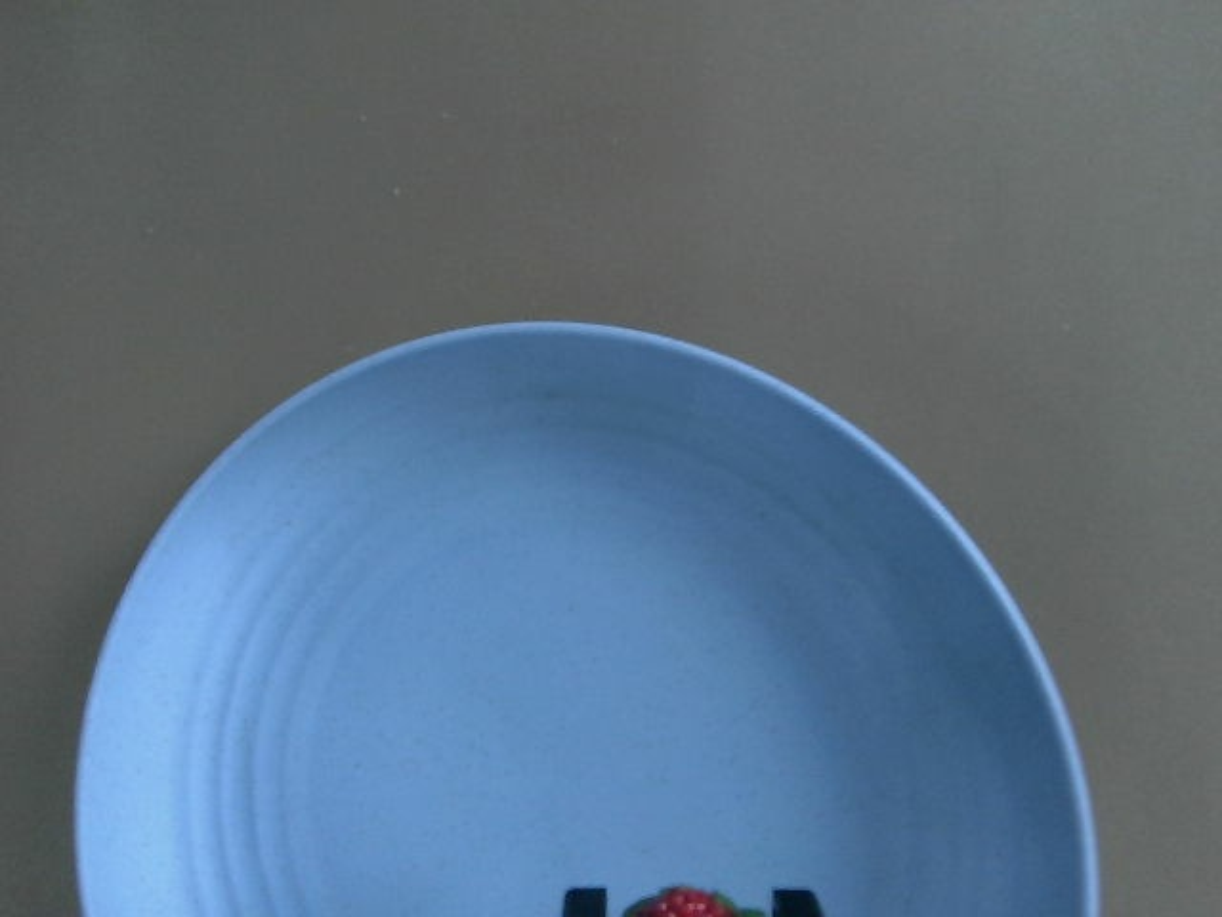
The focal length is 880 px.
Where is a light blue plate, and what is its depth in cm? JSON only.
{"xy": [541, 610], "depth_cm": 21.9}
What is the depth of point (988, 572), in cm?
17.7
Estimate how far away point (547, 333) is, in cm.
19.4
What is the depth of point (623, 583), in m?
0.21
